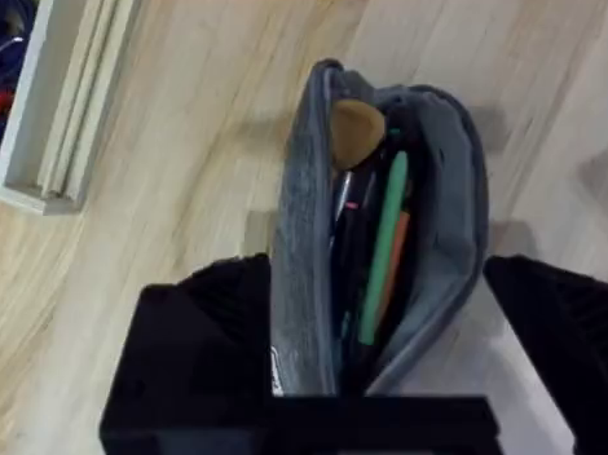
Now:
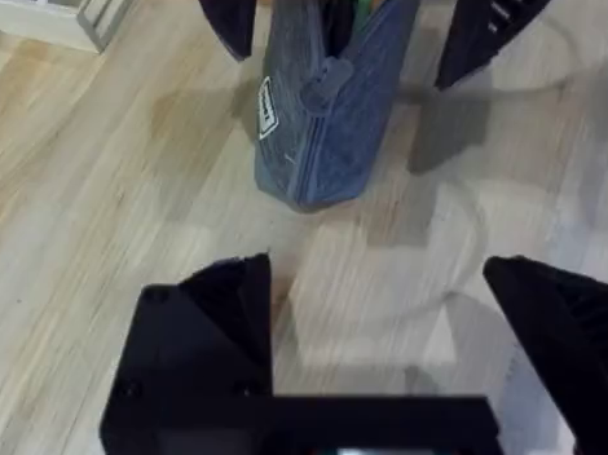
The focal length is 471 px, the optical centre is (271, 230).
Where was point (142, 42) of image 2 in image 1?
[124, 200]
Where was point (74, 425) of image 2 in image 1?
out of view
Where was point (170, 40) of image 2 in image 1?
[156, 201]
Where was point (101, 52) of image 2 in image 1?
[79, 213]
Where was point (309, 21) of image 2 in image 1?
[322, 368]
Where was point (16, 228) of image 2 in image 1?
[34, 418]
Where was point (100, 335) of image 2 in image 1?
out of view
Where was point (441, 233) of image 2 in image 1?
out of view
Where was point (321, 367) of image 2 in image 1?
out of view
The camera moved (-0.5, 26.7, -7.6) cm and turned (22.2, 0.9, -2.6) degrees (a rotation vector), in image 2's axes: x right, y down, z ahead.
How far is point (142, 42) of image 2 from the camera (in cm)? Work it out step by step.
Match in image 1: (124, 200)
Lens distortion: small
Without the rotation = (124, 200) rotated by (-22.2, -0.9, 2.6) degrees = (105, 381)
Disparity in y = 381 - 42 = 339 px
Pixels from centre = 381 - 230 = 151 px
Depth = (focal length × move down - pixels from centre × move ahead) / disparity = (471 × 26.7 - 151 × (-7.6)) / 339 = (12575.7 - (-1147.6)) / 339 = 13723.3 / 339 = 40.5 cm
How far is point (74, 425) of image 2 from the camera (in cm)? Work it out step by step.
Match in image 1: out of view, so can't triangulate
Estimated depth ≈ 30.1 cm
